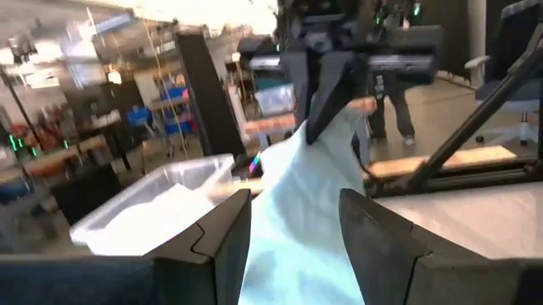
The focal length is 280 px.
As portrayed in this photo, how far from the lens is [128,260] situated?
0.034 meters

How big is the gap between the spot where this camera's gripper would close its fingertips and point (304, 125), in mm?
119

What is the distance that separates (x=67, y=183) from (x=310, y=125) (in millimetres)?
3243

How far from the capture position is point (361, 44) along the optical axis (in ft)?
0.720

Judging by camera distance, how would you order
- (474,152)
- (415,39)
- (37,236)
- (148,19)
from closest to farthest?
(415,39) → (474,152) → (37,236) → (148,19)

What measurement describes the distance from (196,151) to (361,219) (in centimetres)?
447.1

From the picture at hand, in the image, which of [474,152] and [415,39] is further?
[474,152]

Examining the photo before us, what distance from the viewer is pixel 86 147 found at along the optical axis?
332.6 cm

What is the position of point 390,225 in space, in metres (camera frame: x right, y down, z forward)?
(0.032, 0.019, 0.074)

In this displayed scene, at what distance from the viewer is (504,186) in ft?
1.613

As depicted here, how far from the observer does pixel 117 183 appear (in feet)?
10.468

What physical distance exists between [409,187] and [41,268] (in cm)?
58.6

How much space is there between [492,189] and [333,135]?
44.1 cm

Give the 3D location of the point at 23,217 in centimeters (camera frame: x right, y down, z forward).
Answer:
(-251.5, 62.9, 273.4)

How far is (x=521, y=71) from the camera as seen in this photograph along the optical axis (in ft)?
1.425

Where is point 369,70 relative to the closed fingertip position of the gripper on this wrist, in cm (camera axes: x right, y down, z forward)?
(7.0, -8.9, 11.8)

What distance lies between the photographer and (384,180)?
58.3 centimetres

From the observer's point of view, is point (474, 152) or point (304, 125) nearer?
point (304, 125)

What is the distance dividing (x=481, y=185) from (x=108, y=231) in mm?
629

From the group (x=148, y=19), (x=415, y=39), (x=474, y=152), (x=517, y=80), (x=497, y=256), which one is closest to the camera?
(x=415, y=39)

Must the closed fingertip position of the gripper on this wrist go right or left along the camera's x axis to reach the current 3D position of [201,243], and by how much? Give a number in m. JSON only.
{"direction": "left", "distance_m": 0.026}

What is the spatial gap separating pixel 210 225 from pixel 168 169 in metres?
0.565

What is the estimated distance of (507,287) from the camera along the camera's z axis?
0.040m

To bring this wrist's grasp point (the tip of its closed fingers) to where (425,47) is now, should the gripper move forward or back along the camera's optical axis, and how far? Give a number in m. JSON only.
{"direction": "forward", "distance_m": 0.081}

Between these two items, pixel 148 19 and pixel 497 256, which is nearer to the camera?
pixel 497 256

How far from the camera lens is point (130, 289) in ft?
0.115

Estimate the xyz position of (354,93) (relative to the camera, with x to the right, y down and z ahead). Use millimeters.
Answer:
(70, -53, 237)
